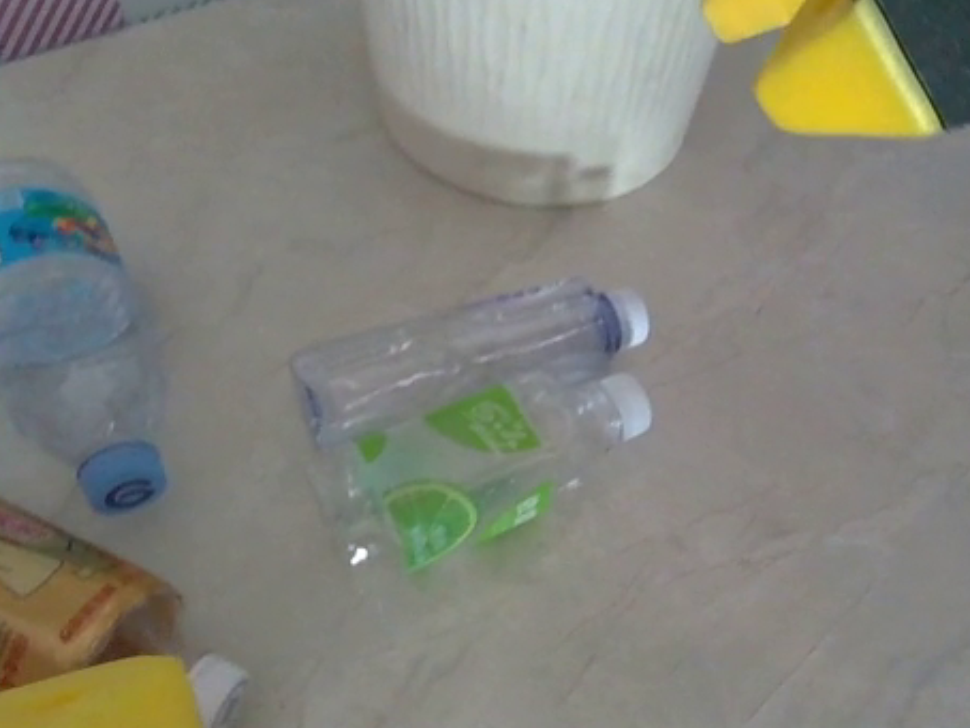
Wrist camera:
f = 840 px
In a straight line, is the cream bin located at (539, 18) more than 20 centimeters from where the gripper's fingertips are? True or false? True
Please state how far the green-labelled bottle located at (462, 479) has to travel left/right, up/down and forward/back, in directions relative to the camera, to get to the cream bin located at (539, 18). Right by 2.7 centimeters, then up by 22.3 centimeters, then forward by 6.2 centimeters
